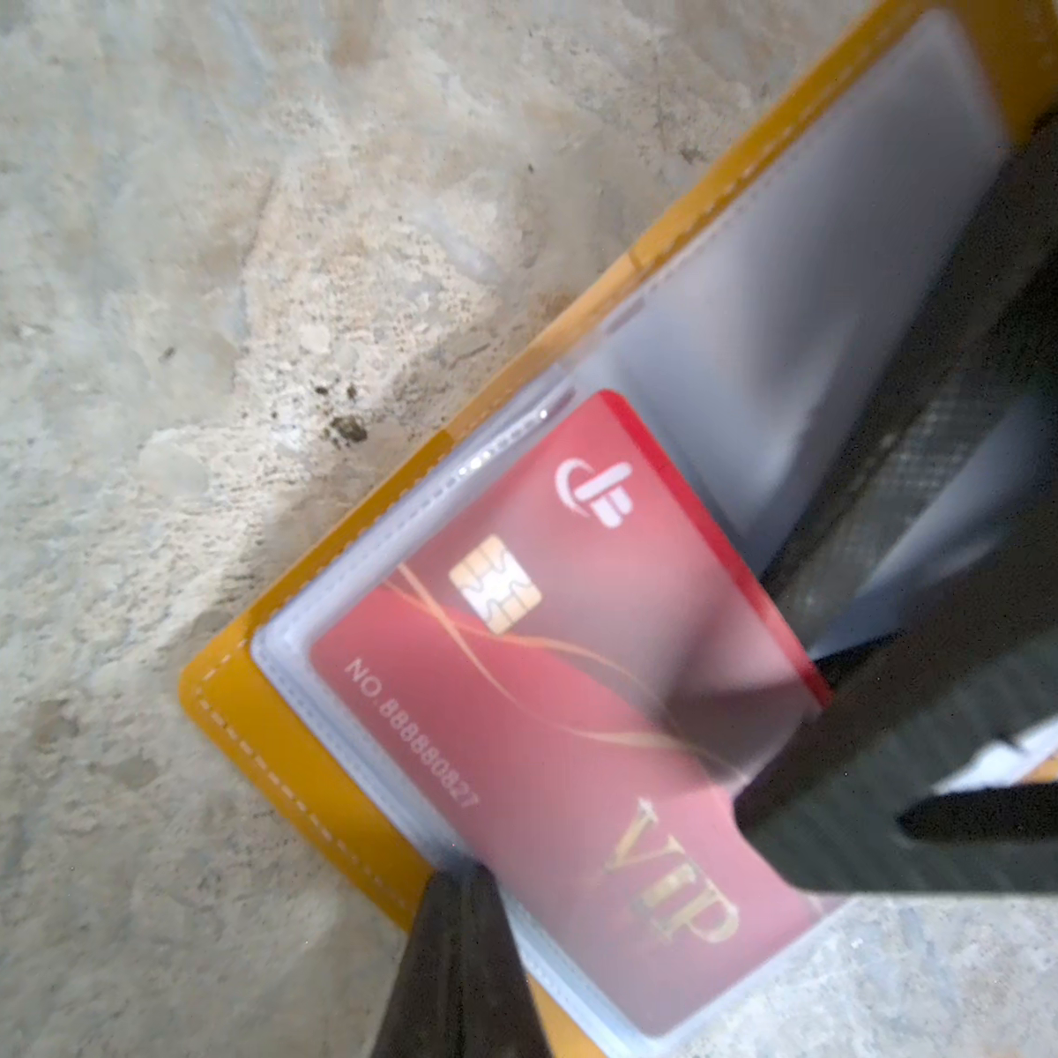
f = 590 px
(1) Could you work out the distance between the open wallet at (x=300, y=786) and the red card at (x=555, y=685)? No need to be exact.
Solution: about 42 millimeters
(2) What's the overall length of the red card at (x=555, y=685)? No need to be exact.
Solution: about 79 millimeters
(3) I'm curious how wide the red card at (x=555, y=685) is. No need to be exact.
Solution: about 53 millimeters
(4) How far does the camera sit from the red card at (x=555, y=685)? No need to be exact.
Solution: about 81 millimeters
